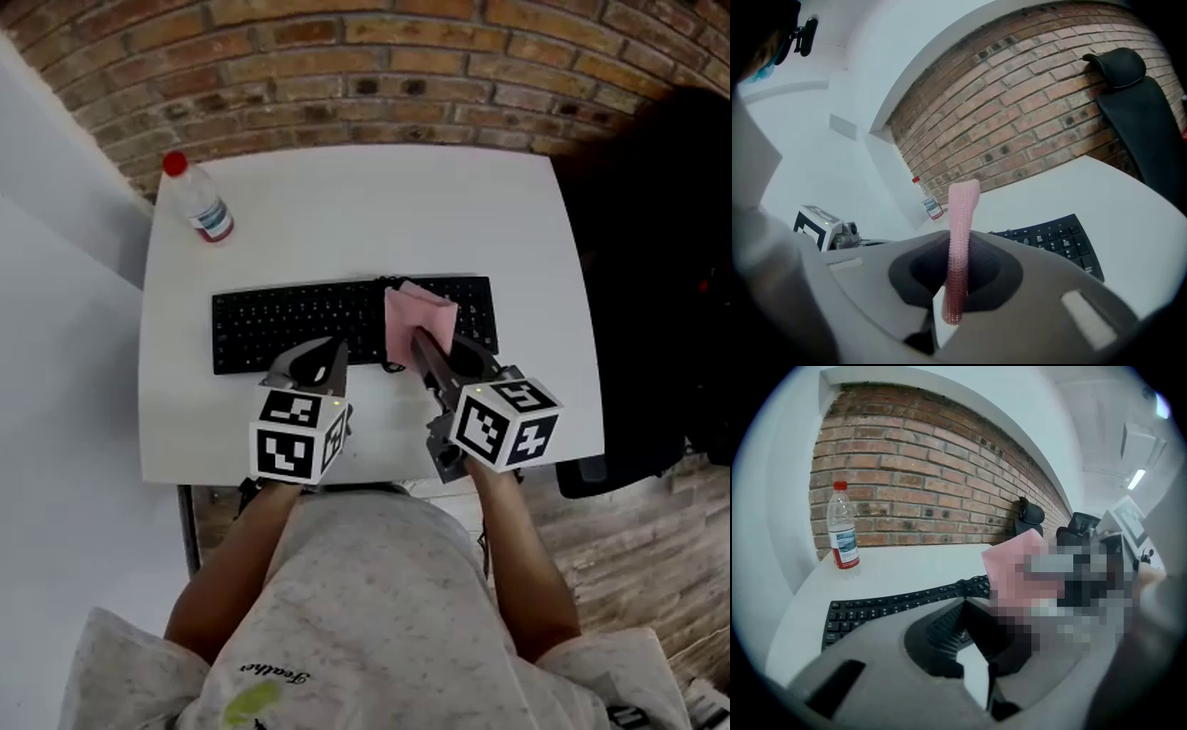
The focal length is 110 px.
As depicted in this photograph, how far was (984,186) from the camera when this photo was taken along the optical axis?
20.25 inches

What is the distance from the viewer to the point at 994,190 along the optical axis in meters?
0.491

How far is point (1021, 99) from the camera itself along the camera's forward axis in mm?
318

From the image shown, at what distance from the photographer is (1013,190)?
0.386 metres

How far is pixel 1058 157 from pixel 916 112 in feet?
2.352

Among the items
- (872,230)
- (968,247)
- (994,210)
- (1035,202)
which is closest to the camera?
(968,247)

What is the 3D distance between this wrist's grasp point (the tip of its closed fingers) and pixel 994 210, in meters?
0.266

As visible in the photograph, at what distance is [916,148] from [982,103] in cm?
44.1

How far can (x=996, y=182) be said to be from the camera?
0.482m

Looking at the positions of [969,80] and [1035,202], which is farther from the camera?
[969,80]

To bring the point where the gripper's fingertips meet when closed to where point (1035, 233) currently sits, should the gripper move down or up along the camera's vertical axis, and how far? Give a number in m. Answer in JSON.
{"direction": "down", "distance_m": 0.042}

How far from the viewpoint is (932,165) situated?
606 mm

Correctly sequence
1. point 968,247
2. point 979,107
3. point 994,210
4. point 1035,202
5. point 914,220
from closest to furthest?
point 968,247, point 1035,202, point 994,210, point 979,107, point 914,220

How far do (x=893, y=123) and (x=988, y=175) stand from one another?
71.7 centimetres

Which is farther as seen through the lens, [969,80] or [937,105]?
[937,105]

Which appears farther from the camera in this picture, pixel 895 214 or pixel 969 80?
pixel 895 214

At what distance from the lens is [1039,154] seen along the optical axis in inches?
14.23

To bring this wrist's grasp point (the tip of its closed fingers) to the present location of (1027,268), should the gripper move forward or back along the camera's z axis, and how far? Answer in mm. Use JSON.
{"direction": "back", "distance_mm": 66}

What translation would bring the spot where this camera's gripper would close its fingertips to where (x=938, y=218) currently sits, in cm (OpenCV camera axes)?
(-8.8, 11.4, 31.7)

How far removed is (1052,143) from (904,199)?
815mm

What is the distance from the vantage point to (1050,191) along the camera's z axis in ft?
0.834

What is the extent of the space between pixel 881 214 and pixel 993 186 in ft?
2.039

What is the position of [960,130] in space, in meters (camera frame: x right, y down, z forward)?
(0.000, -0.219, 0.466)

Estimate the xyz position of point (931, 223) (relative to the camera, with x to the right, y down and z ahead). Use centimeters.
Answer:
(-14.6, 22.4, 49.7)

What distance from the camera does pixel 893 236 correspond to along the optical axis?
50.7 centimetres

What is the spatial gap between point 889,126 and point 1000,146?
2.483ft

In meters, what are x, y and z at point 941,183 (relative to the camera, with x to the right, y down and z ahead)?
(-0.114, 0.030, 0.624)
